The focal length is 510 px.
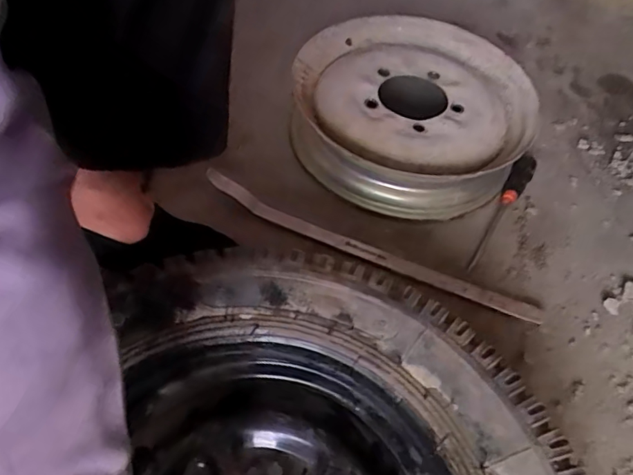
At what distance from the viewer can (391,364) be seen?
1.562 ft

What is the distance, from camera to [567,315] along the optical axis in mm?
666

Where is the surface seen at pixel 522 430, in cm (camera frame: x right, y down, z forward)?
(18.1, 16.9, 44.3)

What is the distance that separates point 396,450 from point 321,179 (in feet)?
1.367

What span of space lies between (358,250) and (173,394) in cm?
30.9

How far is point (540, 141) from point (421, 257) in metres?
0.348

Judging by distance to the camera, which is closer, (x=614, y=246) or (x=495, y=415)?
(x=495, y=415)

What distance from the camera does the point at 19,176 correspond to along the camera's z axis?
0.634 ft

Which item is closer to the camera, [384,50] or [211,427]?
[211,427]

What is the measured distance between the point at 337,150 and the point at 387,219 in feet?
0.409

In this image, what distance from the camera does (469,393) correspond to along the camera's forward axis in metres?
0.459

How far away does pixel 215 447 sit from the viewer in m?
0.476

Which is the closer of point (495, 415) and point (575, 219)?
point (495, 415)

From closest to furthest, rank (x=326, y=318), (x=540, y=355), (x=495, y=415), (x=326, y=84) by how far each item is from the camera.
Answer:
1. (x=495, y=415)
2. (x=326, y=318)
3. (x=540, y=355)
4. (x=326, y=84)

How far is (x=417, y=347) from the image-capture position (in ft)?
1.580

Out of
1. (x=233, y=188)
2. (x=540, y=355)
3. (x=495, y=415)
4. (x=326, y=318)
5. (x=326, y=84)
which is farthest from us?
(x=326, y=84)

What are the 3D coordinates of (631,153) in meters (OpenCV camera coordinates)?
(0.543, -0.145, 0.872)

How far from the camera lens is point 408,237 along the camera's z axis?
2.353 ft

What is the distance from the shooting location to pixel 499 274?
69.5 cm

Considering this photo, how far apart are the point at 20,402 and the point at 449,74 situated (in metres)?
0.804

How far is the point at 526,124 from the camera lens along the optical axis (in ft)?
2.566

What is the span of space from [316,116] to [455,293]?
0.333 metres

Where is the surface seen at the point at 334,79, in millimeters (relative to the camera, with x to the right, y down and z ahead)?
(30, -256, 816)
